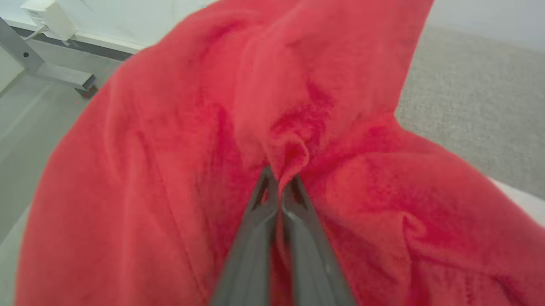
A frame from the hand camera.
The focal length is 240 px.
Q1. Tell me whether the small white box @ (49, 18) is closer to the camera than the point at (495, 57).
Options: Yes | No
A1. No

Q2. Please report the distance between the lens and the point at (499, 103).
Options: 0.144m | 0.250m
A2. 0.144m

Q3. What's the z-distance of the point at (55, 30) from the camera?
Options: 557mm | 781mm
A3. 557mm

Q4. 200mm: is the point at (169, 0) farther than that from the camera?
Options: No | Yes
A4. Yes

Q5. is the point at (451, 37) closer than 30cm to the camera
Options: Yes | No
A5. Yes

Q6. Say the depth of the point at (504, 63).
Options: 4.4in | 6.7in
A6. 6.7in

